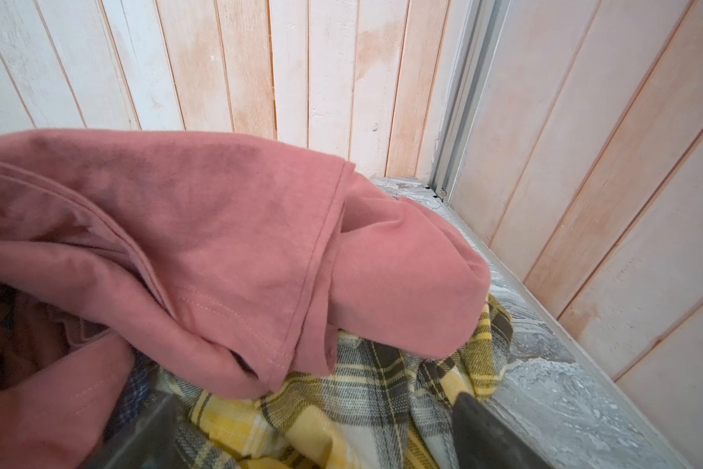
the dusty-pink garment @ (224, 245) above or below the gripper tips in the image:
above
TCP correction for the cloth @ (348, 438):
right: 1 in; down: 2 in
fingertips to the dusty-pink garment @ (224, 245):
3 in
